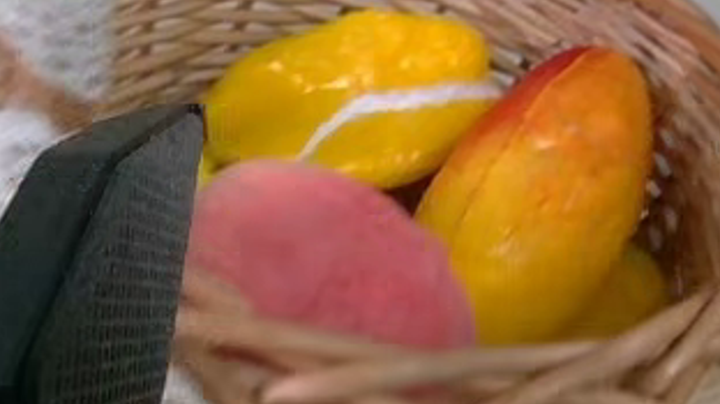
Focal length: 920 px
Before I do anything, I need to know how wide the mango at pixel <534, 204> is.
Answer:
~4.9 cm
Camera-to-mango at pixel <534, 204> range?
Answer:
~21.8 cm
